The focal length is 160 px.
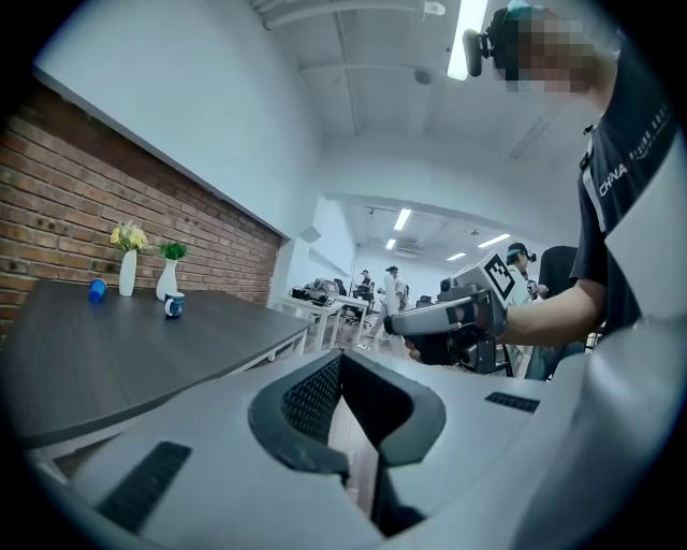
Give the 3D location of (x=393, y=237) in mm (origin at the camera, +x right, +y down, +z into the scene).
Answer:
(1562, -1097, 4854)

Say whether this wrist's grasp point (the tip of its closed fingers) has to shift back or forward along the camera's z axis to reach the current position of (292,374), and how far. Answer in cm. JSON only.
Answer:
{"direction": "back", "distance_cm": 3.5}

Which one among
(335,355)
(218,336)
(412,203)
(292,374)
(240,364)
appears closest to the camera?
(292,374)

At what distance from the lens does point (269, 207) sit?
1350 mm

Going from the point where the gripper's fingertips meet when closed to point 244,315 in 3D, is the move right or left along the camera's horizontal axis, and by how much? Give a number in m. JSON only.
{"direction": "left", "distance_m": 0.536}

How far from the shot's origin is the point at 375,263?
5.015 metres

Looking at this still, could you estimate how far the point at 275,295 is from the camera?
1800 mm

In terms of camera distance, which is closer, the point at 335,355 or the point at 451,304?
the point at 335,355

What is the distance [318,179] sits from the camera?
76.98 inches

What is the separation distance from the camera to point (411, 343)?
206 millimetres

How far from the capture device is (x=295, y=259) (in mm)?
1917

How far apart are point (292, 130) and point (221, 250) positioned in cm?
138.3

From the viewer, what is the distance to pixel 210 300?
0.824 metres

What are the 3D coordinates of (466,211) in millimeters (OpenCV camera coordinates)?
(1484, -749, 1608)

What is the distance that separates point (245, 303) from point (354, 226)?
13.894 ft

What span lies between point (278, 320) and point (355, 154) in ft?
7.352

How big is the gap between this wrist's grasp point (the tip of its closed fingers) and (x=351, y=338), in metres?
3.242

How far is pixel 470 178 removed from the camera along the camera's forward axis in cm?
161.1

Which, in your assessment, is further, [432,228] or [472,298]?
[432,228]

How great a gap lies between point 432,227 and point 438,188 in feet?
8.220

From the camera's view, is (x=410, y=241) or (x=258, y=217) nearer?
(x=258, y=217)

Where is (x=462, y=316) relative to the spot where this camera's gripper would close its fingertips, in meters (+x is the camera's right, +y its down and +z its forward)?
(0.142, 0.001, 0.064)

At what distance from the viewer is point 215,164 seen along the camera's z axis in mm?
717

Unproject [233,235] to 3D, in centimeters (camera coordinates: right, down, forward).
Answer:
(-89.3, -30.5, 115.7)

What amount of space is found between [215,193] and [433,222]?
14.103 feet

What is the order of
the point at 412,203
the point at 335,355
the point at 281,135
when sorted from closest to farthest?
1. the point at 335,355
2. the point at 281,135
3. the point at 412,203

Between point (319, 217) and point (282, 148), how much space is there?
0.906 m
